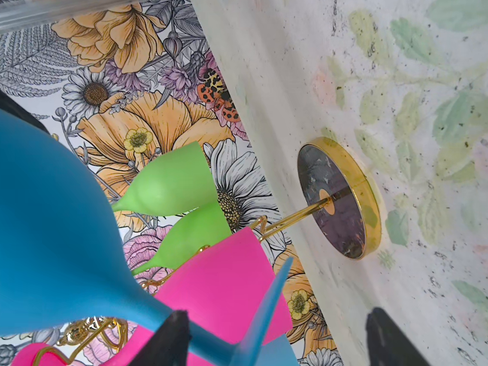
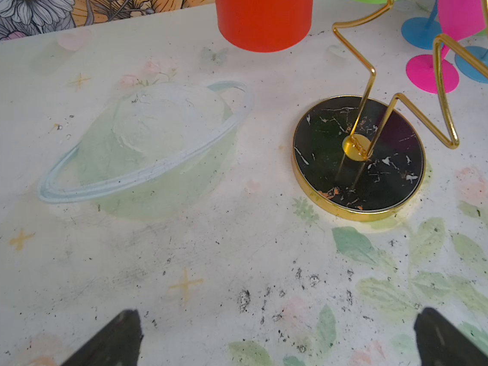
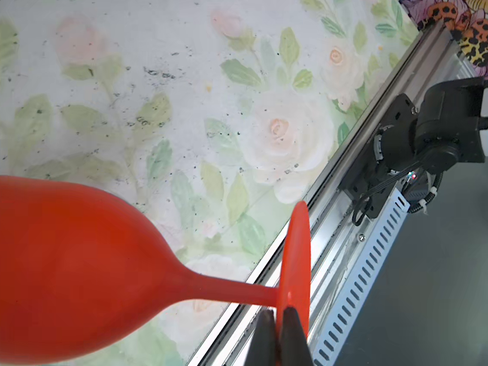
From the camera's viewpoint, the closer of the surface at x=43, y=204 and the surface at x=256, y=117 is the surface at x=43, y=204.
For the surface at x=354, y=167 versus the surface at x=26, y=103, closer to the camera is the surface at x=26, y=103.
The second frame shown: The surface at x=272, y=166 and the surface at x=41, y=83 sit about 35.7 cm from each other.
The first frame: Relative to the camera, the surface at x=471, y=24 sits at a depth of 14.4 cm.
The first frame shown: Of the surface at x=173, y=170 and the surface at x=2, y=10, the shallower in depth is the surface at x=173, y=170.
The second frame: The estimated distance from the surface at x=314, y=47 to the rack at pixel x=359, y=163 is 21.6 cm.
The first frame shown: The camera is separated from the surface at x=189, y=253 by 42.1 cm.
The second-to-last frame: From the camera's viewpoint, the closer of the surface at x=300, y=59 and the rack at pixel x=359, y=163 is the rack at pixel x=359, y=163.
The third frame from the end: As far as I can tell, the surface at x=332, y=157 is 31.8 cm from the camera.
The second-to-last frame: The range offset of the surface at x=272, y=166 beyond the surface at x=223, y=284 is 5.2 cm.
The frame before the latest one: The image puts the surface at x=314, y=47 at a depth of 43.3 cm.
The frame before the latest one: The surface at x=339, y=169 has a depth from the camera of 31.3 cm.
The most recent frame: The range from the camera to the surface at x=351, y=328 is 36.3 cm.
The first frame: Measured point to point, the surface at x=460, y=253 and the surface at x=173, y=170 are 30.9 cm apart.
